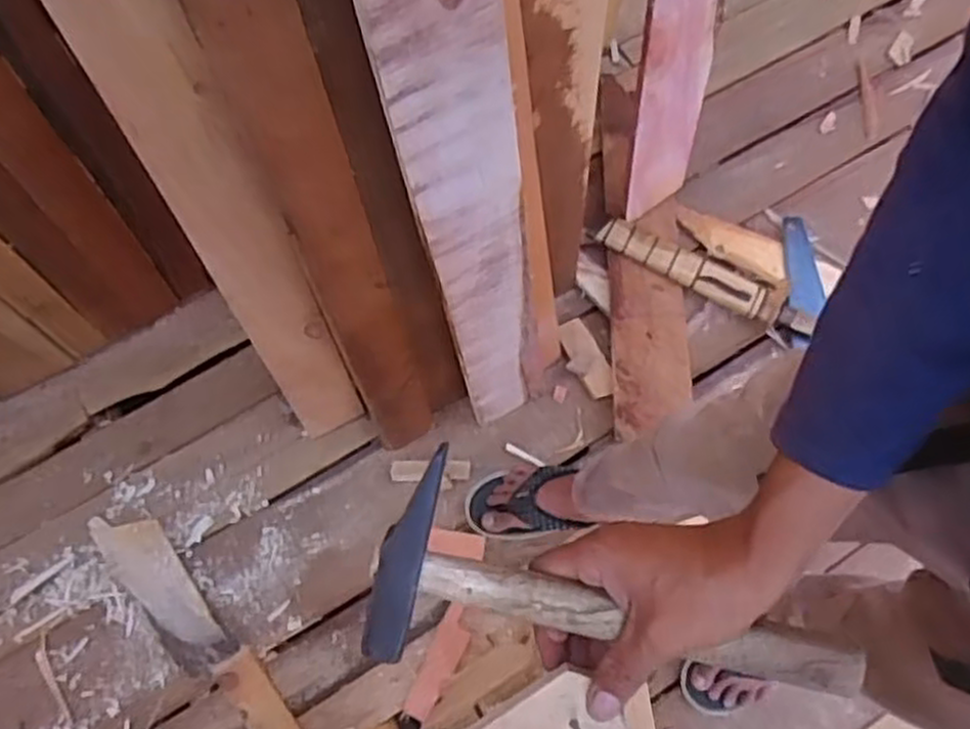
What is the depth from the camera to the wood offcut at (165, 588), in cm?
116.7
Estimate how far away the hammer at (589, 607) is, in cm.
41.3
